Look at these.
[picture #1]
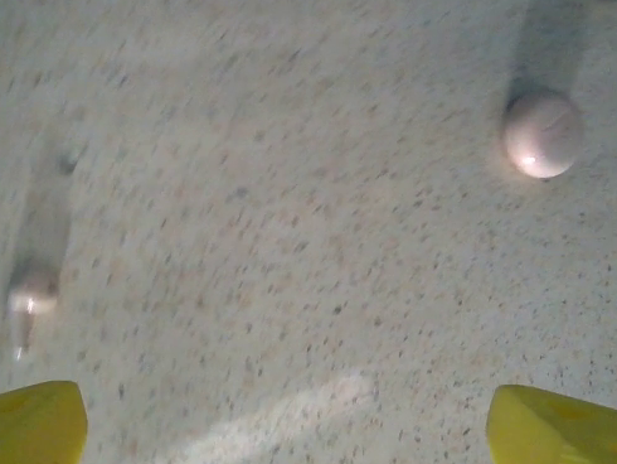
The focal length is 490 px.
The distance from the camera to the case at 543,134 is 10.4 inches.
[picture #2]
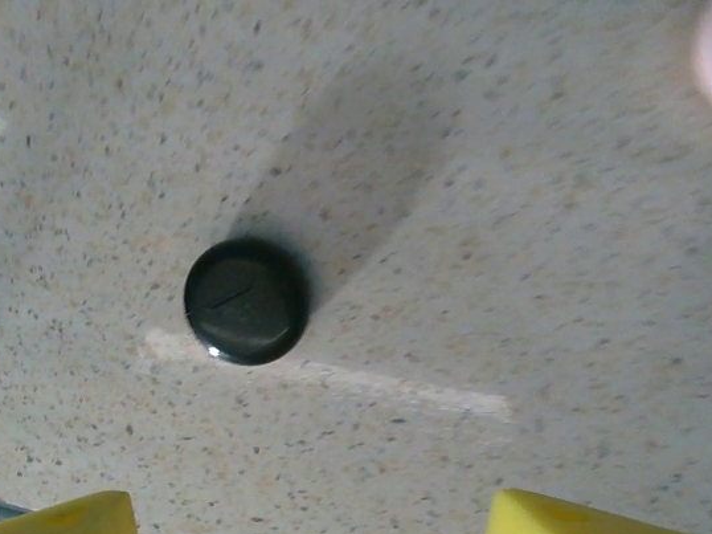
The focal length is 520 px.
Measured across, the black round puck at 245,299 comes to 1.9 inches.
